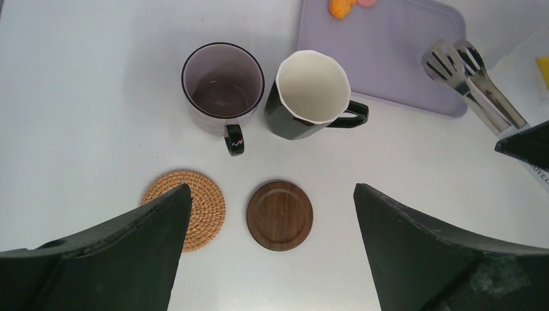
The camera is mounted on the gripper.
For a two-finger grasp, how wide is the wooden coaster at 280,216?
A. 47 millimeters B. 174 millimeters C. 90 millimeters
C
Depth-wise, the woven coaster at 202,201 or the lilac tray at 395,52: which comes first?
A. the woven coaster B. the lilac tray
A
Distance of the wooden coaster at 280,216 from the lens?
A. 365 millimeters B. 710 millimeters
A
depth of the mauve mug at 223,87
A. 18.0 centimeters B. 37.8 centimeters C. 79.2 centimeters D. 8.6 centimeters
B
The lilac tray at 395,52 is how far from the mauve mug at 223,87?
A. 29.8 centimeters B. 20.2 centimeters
A
